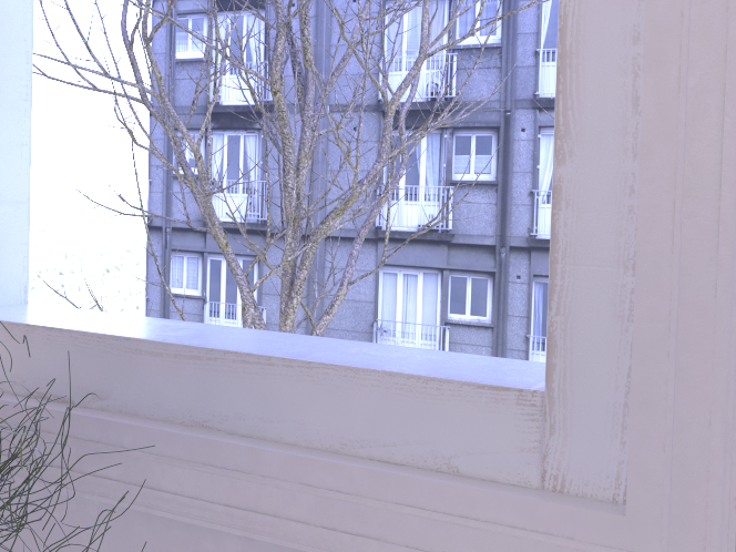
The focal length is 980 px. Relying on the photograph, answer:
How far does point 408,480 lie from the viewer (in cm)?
114

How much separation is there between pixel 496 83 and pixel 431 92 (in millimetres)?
340

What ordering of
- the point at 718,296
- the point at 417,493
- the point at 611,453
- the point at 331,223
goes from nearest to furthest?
the point at 718,296 → the point at 611,453 → the point at 417,493 → the point at 331,223

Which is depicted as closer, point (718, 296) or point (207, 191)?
point (718, 296)

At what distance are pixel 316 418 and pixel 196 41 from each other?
459 cm

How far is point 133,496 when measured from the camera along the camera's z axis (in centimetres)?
134

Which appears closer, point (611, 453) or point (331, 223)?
point (611, 453)

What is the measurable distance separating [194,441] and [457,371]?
14.3 inches

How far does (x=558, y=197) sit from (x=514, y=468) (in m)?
0.31

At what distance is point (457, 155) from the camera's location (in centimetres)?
473

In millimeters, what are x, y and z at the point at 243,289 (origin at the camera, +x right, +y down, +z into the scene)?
(-395, 43, 3131)

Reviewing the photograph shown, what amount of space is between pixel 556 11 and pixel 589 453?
3705 millimetres

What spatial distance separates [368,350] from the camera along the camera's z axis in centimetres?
133

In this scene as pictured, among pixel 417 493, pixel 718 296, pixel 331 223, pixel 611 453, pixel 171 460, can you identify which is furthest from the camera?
pixel 331 223

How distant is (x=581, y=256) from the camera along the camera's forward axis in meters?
1.06

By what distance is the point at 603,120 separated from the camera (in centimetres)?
103

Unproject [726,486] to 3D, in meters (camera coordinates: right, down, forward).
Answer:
(0.34, 0.20, 0.95)

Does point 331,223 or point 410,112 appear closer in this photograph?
point 331,223

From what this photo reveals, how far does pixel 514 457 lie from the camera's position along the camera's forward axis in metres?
1.11

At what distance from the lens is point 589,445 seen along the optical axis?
106cm

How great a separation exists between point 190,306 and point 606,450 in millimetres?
4727

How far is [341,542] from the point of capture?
1.18m

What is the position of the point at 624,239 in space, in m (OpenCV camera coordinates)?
(0.27, -0.04, 1.03)
